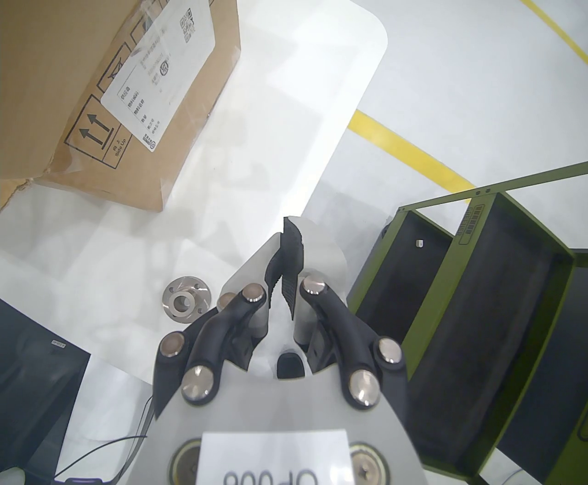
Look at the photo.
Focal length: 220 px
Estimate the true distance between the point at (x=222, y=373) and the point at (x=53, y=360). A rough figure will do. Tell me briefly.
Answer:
Roughly 84 cm.
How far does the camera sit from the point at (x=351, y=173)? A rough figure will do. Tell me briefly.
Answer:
Roughly 92 cm.
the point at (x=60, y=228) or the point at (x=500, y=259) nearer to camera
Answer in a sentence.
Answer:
The nearer one is the point at (x=60, y=228).
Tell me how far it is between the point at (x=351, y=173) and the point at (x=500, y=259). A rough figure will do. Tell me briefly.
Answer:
roughly 58 cm
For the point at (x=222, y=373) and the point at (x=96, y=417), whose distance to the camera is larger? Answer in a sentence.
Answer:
My answer is the point at (x=96, y=417).
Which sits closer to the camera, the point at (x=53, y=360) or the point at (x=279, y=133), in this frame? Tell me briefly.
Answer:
The point at (x=279, y=133), I think.
